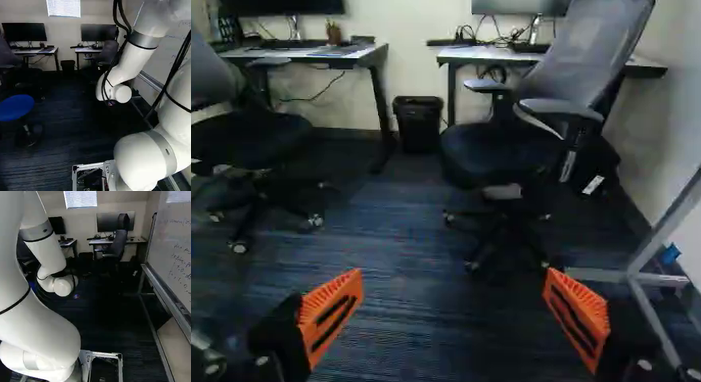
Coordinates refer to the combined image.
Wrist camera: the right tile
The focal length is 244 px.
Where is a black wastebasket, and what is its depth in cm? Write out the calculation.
Position in the image: (420, 126)
Opposite edges: (399, 125), (439, 125)
Apparent span = 439 - 399 = 40 px
Actual span ≈ 31.7 cm
Distance = focal length × actual span / apparent span = 244 × 31.7 / 40 = 193.4 cm
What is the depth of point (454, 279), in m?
1.143
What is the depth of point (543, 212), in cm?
150.1
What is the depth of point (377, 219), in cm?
143.3
